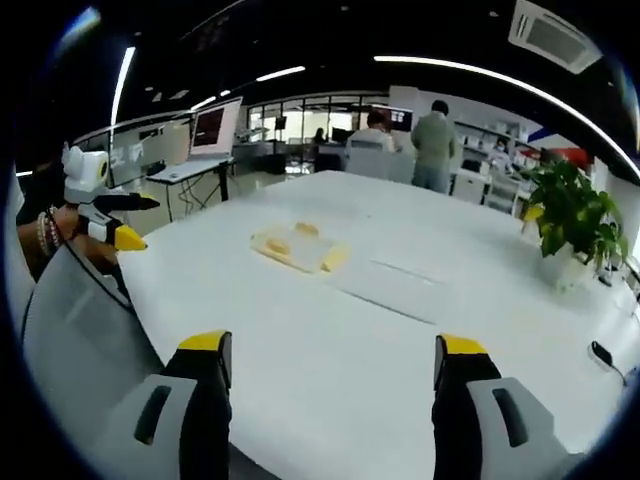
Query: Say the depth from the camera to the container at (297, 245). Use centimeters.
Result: 44.3 centimeters
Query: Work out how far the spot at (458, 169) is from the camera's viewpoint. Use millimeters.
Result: 2653 millimeters
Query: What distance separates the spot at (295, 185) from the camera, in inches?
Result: 36.3 inches
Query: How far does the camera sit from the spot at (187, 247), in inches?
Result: 16.5 inches
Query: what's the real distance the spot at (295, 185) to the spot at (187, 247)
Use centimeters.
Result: 60.0 centimeters
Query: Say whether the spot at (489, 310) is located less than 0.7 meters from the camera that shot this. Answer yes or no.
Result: Yes
